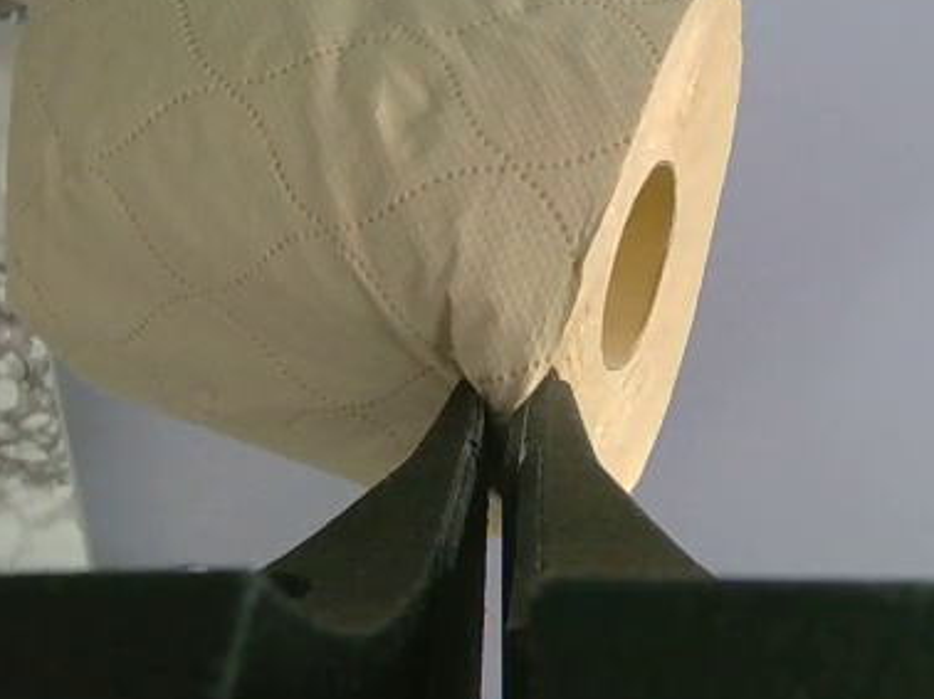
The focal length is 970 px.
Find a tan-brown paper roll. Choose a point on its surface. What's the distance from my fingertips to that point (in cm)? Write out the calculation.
Where the fingertips would meet: at (505, 395), depth ~ 14.9 cm
Tan-brown paper roll: at (349, 161), depth ~ 13.6 cm
Forward = object depth - fingertip depth = 13.6 - 14.9 = -1.3 cm
Right of the fingertips ~ -2.1 cm
Down from the fingertips ~ -3.4 cm
Straight-line distance = sqrt(forward**2 + right**2 + down**2) = sqrt((-1.3)**2 + (-2.1)**2 + (-3.4)**2) = 4.2 cm
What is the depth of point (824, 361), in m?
0.59
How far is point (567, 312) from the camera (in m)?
0.13
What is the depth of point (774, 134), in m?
0.58
